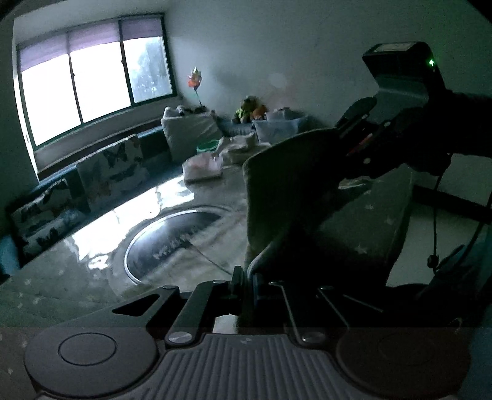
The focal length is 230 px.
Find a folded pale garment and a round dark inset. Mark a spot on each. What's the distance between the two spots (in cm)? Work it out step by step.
Folded pale garment: pixel (203, 168), depth ~ 67.9 cm
Round dark inset: pixel (172, 240), depth ~ 43.5 cm
Gap across the image ~ 19.5 cm
Depth gap = 67.9 - 43.5 = 24.4 cm
Straight-line distance = sqrt(gap across the image**2 + depth gap**2) = sqrt(19.5**2 + 24.4**2) = 31.2 cm
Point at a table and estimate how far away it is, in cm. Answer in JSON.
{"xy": [77, 277], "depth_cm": 36.7}
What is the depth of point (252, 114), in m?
2.078
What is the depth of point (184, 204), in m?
0.566
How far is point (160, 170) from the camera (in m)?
1.959
